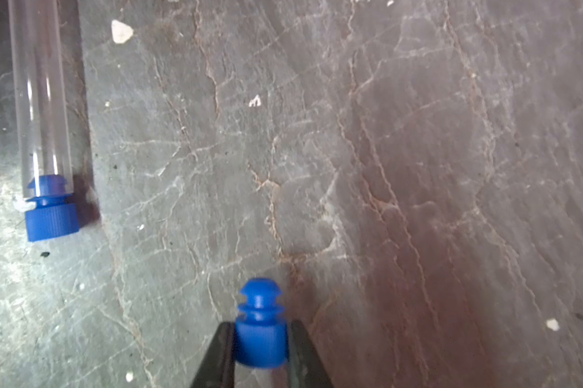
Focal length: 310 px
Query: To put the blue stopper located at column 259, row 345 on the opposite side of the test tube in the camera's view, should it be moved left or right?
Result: Left
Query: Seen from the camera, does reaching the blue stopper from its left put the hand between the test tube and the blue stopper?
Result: Yes
